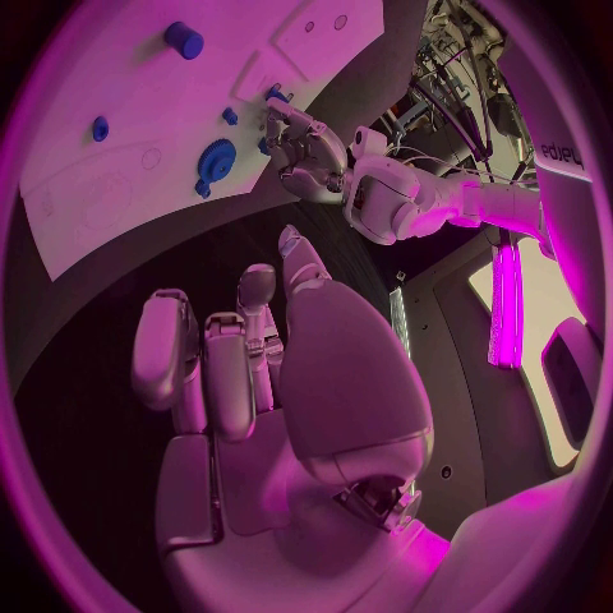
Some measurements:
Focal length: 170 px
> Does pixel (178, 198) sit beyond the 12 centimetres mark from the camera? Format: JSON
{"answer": true}
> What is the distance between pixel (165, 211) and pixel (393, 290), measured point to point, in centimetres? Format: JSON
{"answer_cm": 298.5}
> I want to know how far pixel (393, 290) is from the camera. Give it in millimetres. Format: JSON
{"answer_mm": 2618}
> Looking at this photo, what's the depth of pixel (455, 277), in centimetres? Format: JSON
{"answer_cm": 181.7}
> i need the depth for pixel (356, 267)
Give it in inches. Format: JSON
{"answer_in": 79.4}
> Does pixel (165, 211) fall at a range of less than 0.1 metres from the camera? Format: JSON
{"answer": false}
